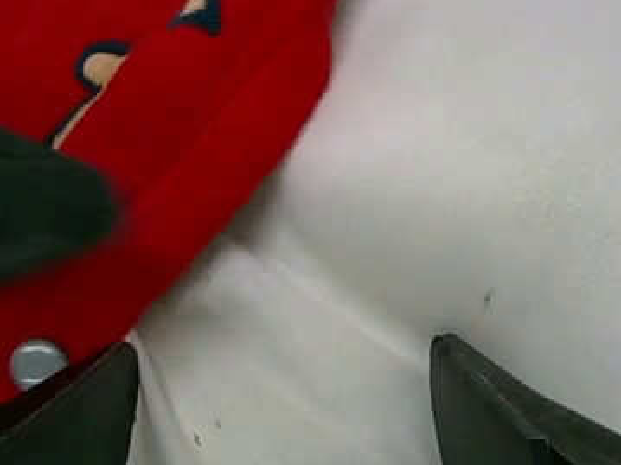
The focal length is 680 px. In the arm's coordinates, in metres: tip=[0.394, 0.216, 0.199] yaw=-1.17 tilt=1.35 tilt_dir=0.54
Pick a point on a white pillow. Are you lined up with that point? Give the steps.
White pillow: pixel (575, 156)
Where the gripper would land if it went straight down: (311, 360)
Gap right in the image ≈ 0.064 m
Gap up in the image ≈ 0.031 m
Image right, in the arm's axes = (cos(yaw), sin(yaw)) = (cos(-1.17), sin(-1.17)) = (0.390, -0.921)
Image up, in the arm's axes = (-sin(yaw), cos(yaw)) = (0.921, 0.390)
Move = gap right * image right + gap up * image up = 0.064 * (0.390, -0.921) + 0.031 * (0.921, 0.390) = (0.054, -0.047) m
New position = tip + move = (0.394, 0.216) + (0.054, -0.047) = (0.448, 0.169) m
Distance to move = sqrt(0.054^2 + (-0.047)^2) = 0.072 m
Lined up (within 0.02 m)? 0.072 >= 0.02, so no
